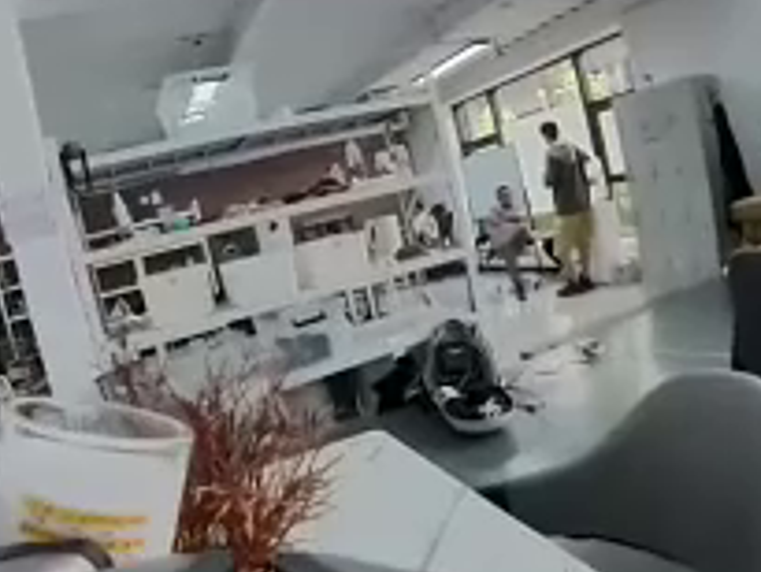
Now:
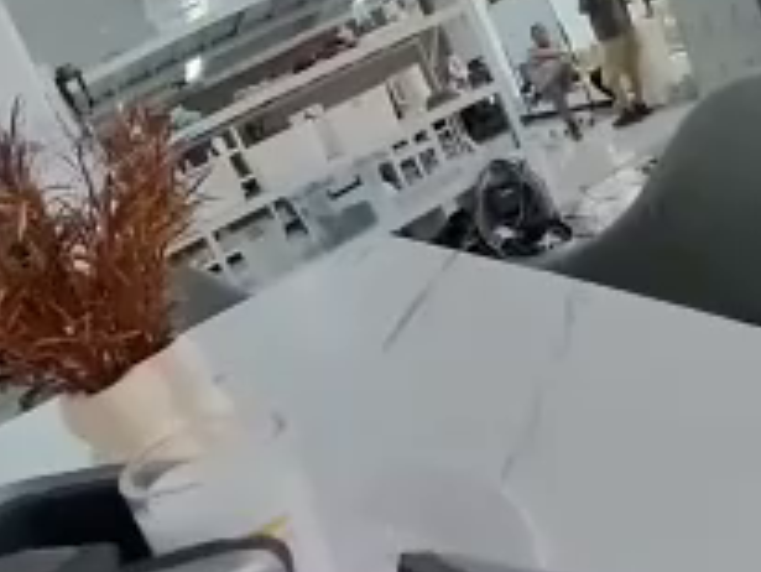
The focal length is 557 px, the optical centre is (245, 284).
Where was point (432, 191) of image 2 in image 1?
[387, 334]
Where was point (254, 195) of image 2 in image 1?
[222, 307]
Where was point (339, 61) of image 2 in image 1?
[327, 201]
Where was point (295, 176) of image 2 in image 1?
[264, 298]
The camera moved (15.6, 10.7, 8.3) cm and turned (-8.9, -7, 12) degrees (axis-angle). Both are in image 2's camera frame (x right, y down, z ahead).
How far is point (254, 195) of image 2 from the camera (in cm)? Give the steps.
Match in image 1: (222, 307)
Lens distortion: small
Corrected for the turn = (222, 307) rotated by (8.9, 7, -12) degrees = (286, 218)
Shift in x = 286 - 254 = 32 px
Pixels from centre = 286 - 245 = 41 px
Depth = (focal length * move right - pixels from centre * move ahead) / shift = (557 * 15.6 - 41 * 8.3) / 32 = (8689.2 - 340.3) / 32 = 8348.9 / 32 = 260.9 cm
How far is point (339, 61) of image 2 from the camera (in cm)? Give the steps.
Match in image 1: (327, 201)
Lens distortion: too large to triangulate
Estimated depth ≈ 247.1 cm
